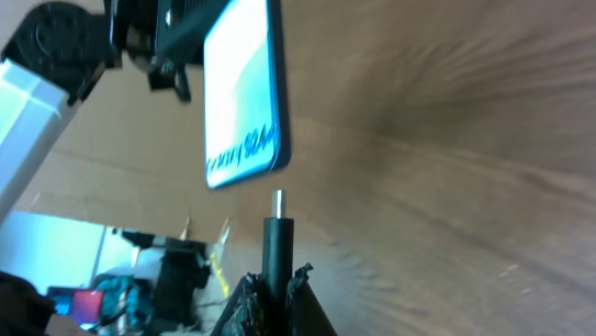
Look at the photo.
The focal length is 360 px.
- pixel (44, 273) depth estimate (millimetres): 3097
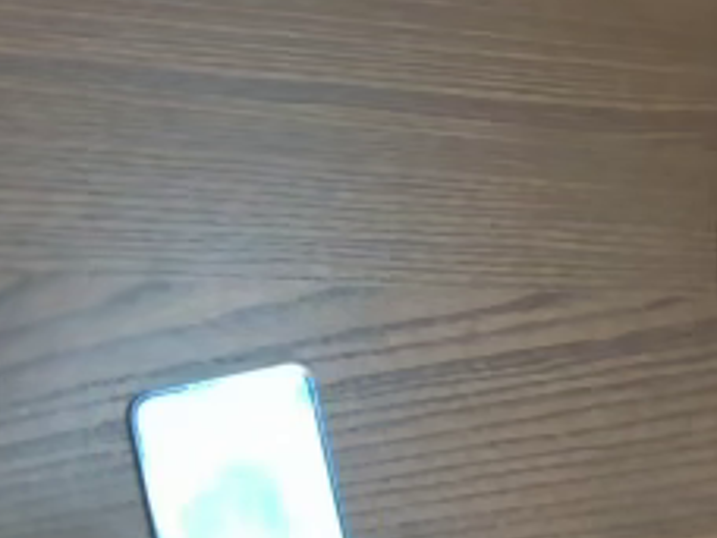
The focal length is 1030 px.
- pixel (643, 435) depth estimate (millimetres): 488
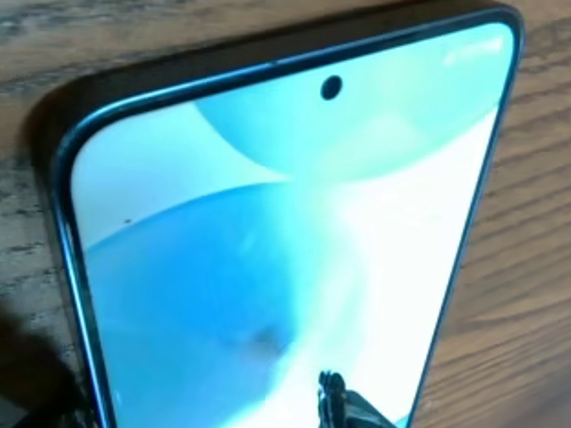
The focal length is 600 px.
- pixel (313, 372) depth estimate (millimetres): 115
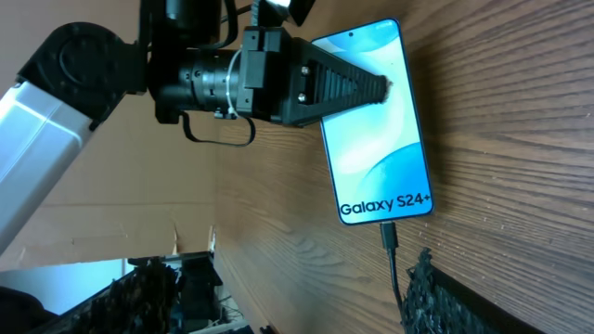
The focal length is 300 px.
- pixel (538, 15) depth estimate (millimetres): 203
